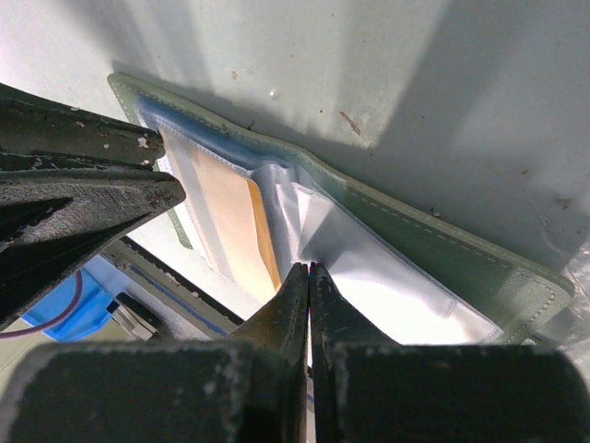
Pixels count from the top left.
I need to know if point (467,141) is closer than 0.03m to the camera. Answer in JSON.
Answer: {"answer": false}
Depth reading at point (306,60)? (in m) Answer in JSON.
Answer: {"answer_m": 0.091}
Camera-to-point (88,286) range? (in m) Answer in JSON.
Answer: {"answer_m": 0.715}
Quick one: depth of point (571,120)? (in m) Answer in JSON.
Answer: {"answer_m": 0.066}
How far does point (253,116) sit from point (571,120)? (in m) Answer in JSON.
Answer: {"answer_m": 0.080}
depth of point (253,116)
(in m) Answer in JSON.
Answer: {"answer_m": 0.118}
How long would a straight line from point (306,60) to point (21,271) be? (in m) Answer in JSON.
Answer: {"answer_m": 0.106}
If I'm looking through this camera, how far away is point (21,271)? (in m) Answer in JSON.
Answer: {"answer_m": 0.124}
